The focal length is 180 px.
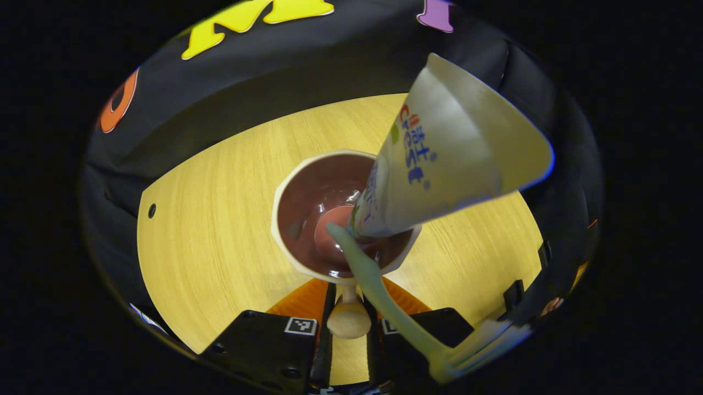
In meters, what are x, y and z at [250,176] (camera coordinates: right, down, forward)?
(-0.221, -0.063, 0.343)

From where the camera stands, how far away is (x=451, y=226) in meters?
0.299

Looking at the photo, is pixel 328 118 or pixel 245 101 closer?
pixel 245 101

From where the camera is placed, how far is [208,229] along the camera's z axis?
303 millimetres

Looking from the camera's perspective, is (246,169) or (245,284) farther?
(246,169)

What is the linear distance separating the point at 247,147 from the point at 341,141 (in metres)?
0.218

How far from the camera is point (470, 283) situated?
248 mm

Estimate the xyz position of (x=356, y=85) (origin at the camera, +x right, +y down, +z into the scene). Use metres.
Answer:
(0.013, -0.254, 0.269)

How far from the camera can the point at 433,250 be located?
0.283 meters

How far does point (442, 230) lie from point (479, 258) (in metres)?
0.115

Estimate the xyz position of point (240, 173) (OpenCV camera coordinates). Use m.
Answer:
(-0.251, -0.072, 0.344)

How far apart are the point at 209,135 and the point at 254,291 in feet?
1.221

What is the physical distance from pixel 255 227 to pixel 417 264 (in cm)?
31.5

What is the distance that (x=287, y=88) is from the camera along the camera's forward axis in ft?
0.774

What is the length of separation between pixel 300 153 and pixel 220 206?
0.235 meters

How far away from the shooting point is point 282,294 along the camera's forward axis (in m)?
0.254

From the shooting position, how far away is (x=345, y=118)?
0.344 meters

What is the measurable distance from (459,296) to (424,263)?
0.119m

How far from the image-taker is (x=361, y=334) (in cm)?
6.1

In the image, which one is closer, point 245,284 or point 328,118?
point 245,284

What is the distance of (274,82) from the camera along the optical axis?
0.211 meters
